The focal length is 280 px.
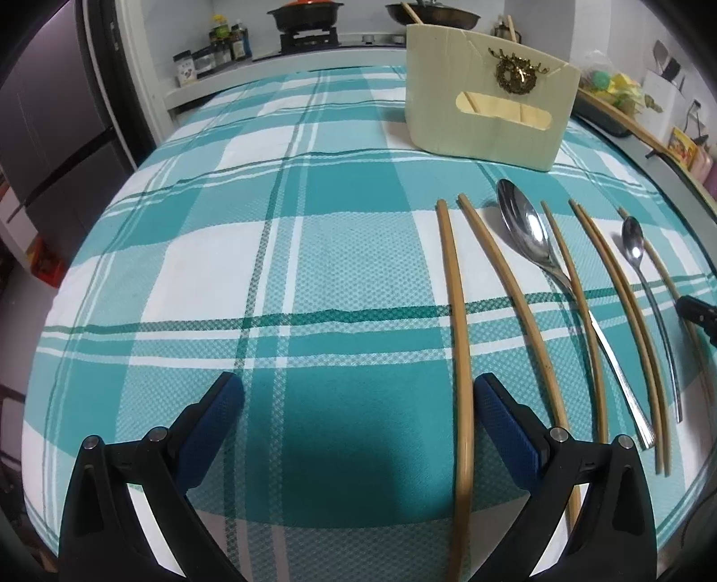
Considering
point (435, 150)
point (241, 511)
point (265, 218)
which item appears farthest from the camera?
point (435, 150)

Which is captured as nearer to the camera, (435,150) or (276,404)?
(276,404)

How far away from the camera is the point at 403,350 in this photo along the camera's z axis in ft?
0.392

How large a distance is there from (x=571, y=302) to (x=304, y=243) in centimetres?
16.4

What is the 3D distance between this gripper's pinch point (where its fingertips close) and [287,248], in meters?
0.080

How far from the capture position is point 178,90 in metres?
0.457

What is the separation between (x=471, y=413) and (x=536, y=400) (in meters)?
0.034

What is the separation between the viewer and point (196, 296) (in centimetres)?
14.2

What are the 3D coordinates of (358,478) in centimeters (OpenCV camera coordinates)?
(0.1, 6.9, 8.9)

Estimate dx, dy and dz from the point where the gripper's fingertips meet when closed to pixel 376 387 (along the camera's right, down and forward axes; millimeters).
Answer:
(9, 3, -20)

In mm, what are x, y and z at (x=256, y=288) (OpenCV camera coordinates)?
(-53, -4, 142)

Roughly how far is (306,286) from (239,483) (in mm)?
101

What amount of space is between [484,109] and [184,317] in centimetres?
27.1

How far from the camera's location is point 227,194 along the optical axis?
0.198 meters

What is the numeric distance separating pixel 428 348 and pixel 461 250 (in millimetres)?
67

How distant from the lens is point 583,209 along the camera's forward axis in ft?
0.569

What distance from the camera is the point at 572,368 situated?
10.4cm

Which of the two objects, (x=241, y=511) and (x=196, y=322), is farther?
(x=196, y=322)

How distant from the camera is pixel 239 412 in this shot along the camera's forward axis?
103 mm

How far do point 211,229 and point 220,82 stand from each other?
620 mm

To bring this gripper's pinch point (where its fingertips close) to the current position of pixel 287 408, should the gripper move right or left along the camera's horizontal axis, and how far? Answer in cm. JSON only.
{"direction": "left", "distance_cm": 2.8}

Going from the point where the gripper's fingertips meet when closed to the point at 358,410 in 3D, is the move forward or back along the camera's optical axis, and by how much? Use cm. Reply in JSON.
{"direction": "back", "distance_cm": 2.6}

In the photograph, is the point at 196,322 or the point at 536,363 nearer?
the point at 536,363

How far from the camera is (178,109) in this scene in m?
0.506

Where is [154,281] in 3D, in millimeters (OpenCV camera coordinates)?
(-135, -10, 150)

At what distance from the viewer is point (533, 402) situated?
0.325 feet

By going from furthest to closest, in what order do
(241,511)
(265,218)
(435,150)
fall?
1. (435,150)
2. (265,218)
3. (241,511)
